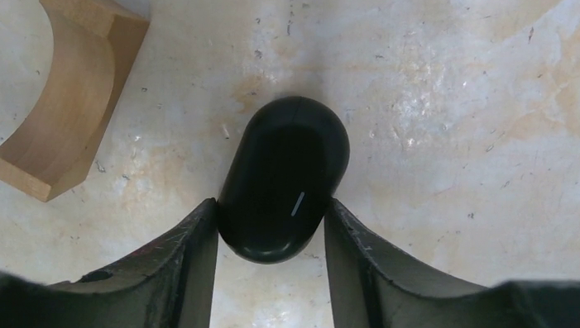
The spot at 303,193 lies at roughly 129 mm from the camera.
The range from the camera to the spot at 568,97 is 134 mm.
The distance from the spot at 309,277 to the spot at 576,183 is 116 mm.
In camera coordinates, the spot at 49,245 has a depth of 165 mm.
